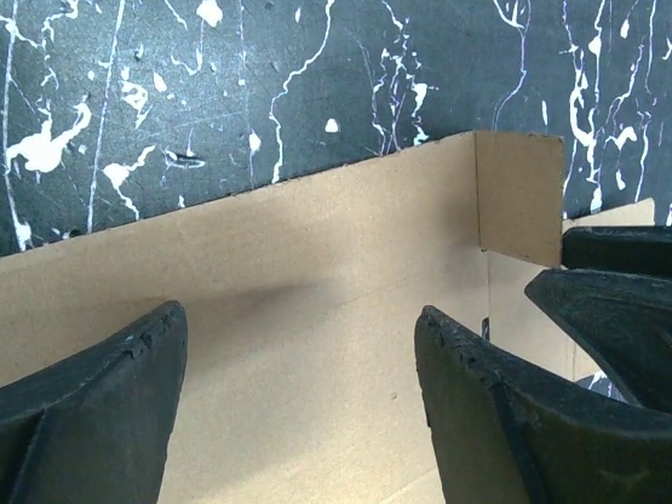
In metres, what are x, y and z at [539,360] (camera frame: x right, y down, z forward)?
(0.096, 0.051, 0.253)

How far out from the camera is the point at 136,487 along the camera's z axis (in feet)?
0.345

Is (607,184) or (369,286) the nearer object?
(369,286)

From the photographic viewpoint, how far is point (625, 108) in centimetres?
24.6

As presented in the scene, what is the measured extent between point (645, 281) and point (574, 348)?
0.425ft

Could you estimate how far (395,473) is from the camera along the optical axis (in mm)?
216

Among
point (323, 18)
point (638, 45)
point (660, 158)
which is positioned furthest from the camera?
point (660, 158)

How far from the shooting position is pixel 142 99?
0.432 ft

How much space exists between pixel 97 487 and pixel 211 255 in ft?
0.250

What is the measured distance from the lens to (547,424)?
2.77 inches

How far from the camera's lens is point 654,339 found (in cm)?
14.6

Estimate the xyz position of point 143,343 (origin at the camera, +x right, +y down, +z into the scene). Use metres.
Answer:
(-0.041, 0.020, 0.110)

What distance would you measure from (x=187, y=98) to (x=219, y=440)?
0.106m

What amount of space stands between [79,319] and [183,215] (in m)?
0.039

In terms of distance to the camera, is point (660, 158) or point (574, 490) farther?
point (660, 158)

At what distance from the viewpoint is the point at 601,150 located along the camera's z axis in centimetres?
24.4

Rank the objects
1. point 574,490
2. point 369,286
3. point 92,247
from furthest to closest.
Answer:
point 369,286, point 92,247, point 574,490

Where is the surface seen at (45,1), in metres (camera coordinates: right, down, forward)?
(-0.067, -0.057, 0.115)

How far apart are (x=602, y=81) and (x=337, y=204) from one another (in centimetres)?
14.3

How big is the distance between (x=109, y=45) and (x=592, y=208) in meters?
0.218

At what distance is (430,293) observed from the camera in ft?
0.667

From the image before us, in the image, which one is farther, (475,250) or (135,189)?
(475,250)

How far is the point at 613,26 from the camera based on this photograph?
22.8 centimetres
